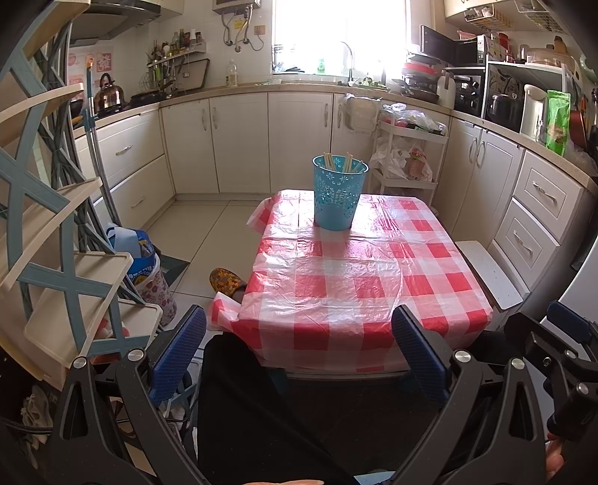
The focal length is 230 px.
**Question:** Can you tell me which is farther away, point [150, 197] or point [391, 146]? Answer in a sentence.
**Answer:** Comparing how far point [150, 197] and point [391, 146] are from the camera, the farther is point [150, 197].

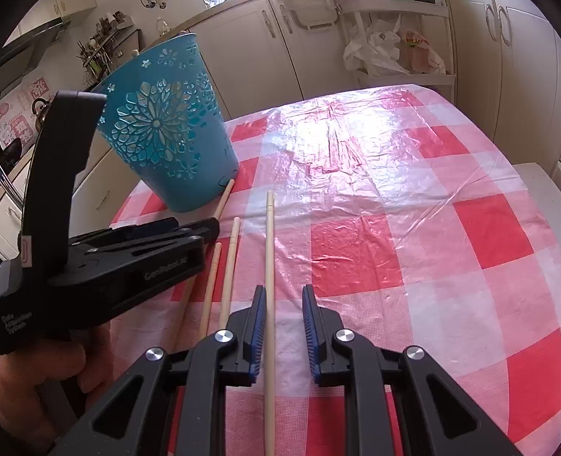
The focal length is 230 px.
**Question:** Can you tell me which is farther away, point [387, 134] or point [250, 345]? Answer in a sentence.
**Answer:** Comparing how far point [387, 134] and point [250, 345] are from the camera, the farther is point [387, 134].

